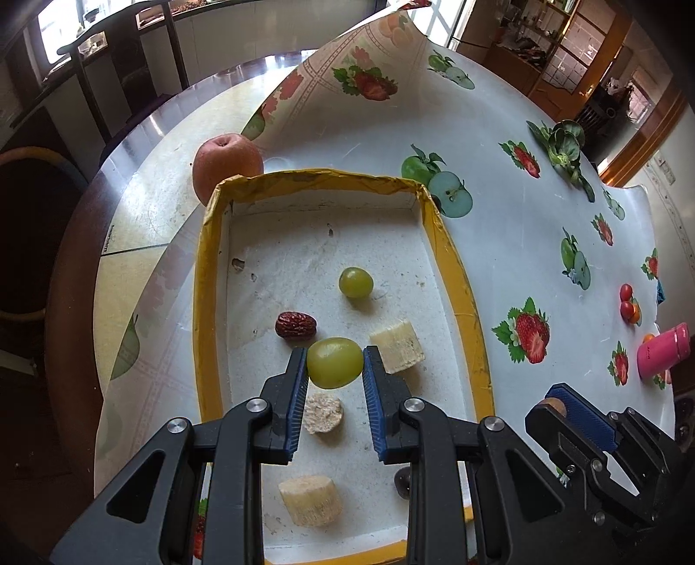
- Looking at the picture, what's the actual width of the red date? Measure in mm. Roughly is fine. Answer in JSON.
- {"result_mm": 21}
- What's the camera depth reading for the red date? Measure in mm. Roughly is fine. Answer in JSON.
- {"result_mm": 185}
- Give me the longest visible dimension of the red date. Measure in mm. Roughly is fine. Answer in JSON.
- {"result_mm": 30}
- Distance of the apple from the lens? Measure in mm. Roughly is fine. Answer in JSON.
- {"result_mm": 193}
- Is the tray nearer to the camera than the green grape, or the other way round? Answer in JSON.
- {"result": "green grape"}
